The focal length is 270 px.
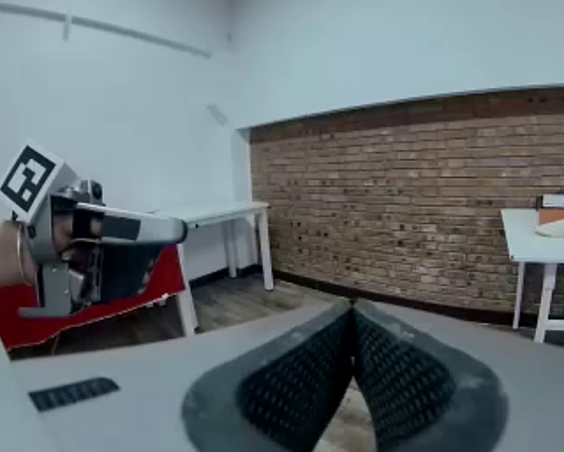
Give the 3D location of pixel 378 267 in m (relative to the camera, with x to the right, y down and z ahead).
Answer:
(0.666, 0.312, 1.828)

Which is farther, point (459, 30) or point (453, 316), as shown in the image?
point (453, 316)

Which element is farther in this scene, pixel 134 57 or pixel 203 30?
pixel 203 30

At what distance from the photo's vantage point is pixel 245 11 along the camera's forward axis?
2105 mm

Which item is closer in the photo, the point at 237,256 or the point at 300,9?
the point at 300,9

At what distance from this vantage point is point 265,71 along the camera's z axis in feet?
6.695

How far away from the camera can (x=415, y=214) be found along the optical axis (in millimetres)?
1557

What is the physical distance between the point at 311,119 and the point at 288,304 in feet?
4.730

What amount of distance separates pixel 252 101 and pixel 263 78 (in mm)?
222

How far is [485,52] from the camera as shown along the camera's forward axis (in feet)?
3.082

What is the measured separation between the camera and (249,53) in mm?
2144

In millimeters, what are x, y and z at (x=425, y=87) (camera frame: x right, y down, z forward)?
(793, -779, 1223)

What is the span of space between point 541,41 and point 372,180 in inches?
52.94

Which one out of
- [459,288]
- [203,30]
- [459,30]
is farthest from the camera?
[203,30]

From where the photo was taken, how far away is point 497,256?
4.090 ft

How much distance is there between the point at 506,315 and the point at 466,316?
258 millimetres

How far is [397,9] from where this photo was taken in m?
1.206

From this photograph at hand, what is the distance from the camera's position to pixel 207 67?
2178mm

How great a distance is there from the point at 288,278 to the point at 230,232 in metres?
0.683

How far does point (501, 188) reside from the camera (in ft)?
3.781

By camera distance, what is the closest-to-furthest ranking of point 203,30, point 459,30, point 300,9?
point 459,30 → point 300,9 → point 203,30

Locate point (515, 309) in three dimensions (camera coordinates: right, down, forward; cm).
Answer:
(131.5, 57.1, 119.0)

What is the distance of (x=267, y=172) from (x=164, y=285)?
4.385 feet
